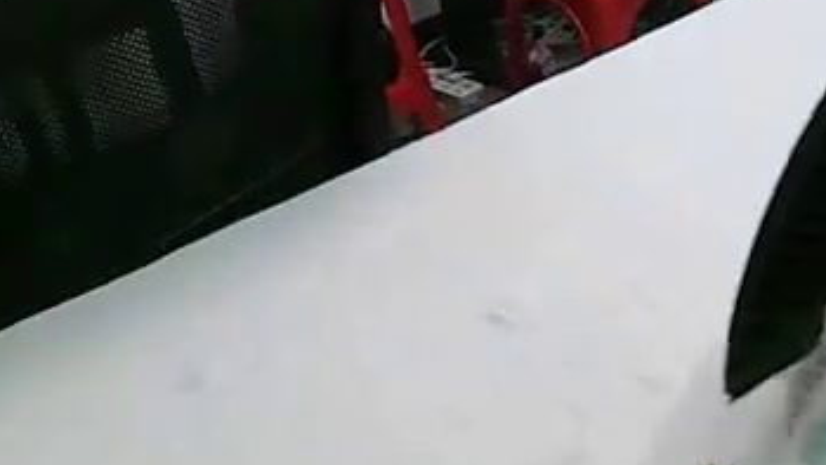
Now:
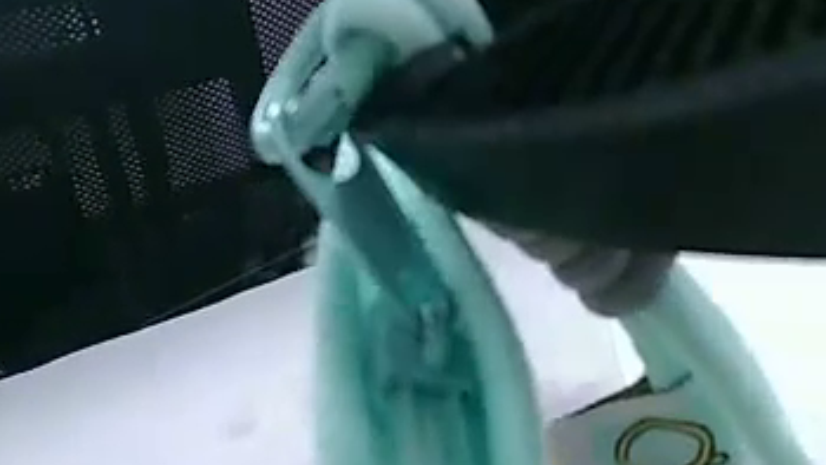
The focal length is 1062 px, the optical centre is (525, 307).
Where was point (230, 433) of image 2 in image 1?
[180, 389]
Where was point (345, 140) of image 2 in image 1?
moved
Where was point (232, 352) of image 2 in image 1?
[174, 309]
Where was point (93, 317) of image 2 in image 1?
[29, 280]
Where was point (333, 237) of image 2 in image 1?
moved
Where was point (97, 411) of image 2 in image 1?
[46, 378]
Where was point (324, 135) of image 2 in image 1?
moved
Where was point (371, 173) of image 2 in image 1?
moved
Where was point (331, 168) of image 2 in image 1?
moved
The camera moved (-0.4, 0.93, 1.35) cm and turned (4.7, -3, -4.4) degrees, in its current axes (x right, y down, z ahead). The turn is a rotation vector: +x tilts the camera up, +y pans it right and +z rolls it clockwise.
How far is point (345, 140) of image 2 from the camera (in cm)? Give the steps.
In image 1: it moved, so can't triangulate
Depth by eye ≈ 11.8 cm
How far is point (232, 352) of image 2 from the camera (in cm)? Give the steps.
In image 1: (174, 309)
Lens distortion: small
Without the rotation = (174, 309) rotated by (-4.7, 3, 4.4) degrees = (231, 371)
Shift in y = 371 - 352 = 19 px
Pixels from centre = 371 - 307 = 64 px
Depth = (focal length * move down - pixels from centre * move ahead) / shift = (1062 * 0.93 - 64 * 1.35) / 19 = (987.66 - 86.4) / 19 = 901.26 / 19 = 47.4 cm
